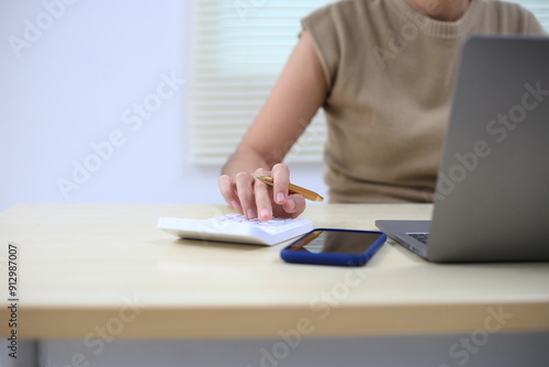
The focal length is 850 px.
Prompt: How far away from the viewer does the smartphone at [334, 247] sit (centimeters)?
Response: That's 97.7 cm.

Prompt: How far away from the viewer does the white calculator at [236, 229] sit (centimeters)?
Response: That's 101.5 cm.

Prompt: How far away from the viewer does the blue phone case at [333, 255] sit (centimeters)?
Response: That's 93.7 cm.

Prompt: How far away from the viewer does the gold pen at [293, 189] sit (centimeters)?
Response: That's 118.5 cm.

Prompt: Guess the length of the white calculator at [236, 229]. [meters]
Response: It comes to about 0.186 m.

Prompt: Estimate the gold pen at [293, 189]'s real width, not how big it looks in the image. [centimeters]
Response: It measures about 1.1 cm.

